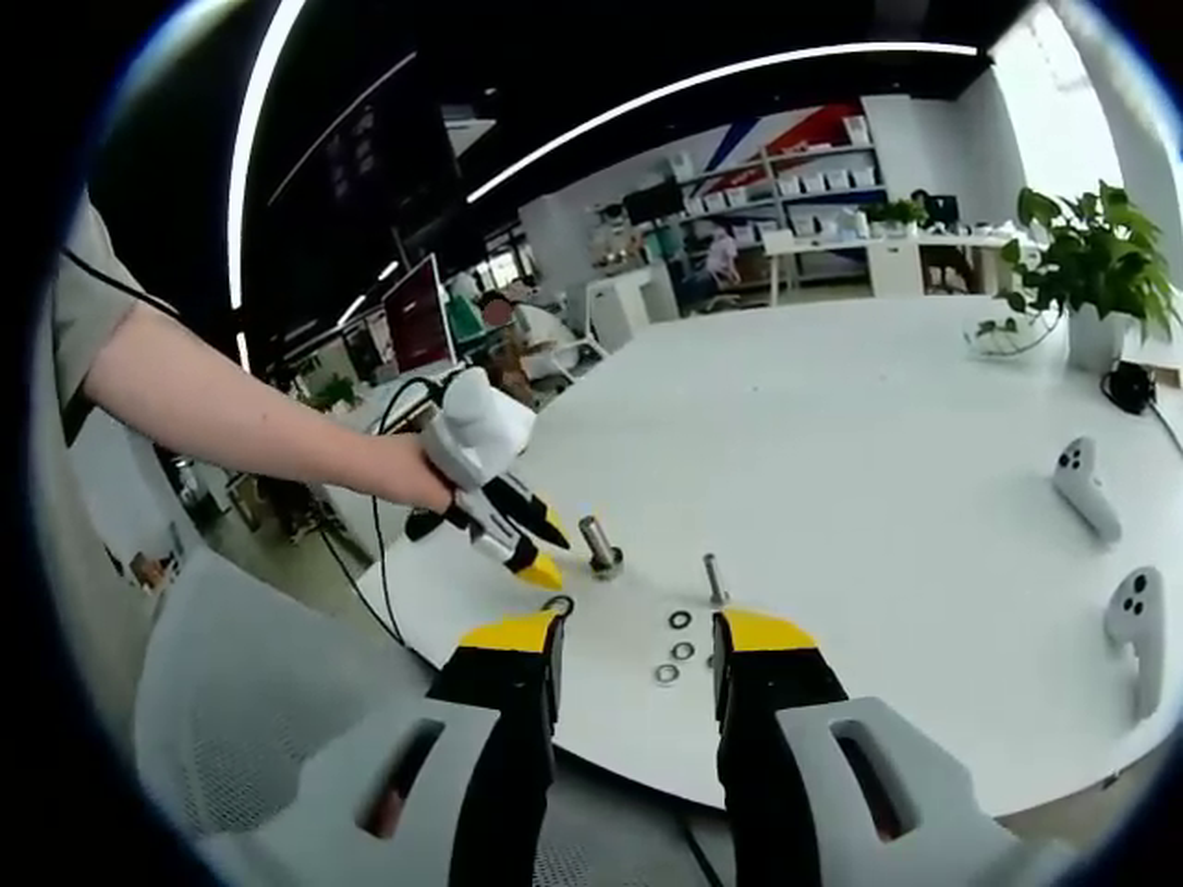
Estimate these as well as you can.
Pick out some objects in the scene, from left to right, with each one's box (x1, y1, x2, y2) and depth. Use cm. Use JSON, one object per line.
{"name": "green potted plant", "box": [311, 375, 360, 412], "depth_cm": 256.5}
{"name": "black computer monitor", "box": [383, 253, 458, 373], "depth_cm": 77.4}
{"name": "metal bolt", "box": [579, 516, 623, 580], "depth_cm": 37.1}
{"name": "black computer monitor", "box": [623, 179, 684, 224], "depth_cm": 373.7}
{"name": "metal bolt", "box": [704, 553, 730, 608], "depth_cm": 30.1}
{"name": "white desk", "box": [763, 229, 1013, 305], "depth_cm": 217.1}
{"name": "green potted plant", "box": [861, 200, 928, 237], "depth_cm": 234.4}
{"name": "white cabinet", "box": [867, 238, 924, 298], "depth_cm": 217.2}

